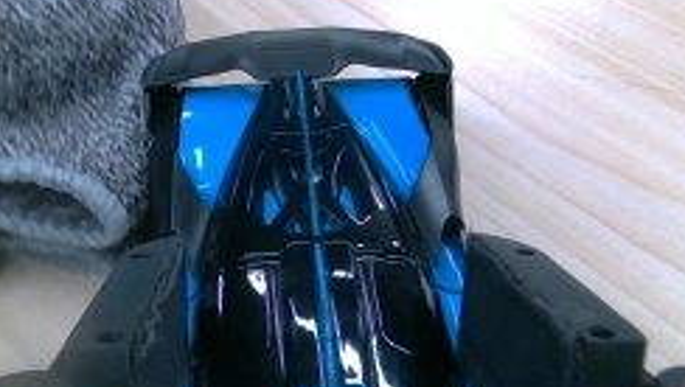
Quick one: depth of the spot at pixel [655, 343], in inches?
About 5.4 in.
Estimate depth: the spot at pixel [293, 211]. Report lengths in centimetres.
Around 10.1 cm.
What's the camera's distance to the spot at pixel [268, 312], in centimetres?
The spot at pixel [268, 312] sits about 8.9 cm away.
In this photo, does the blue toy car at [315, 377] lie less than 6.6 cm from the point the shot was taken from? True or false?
false
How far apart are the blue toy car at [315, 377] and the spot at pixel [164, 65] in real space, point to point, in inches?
I'd say 2.9 in.
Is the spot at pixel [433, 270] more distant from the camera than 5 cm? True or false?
true
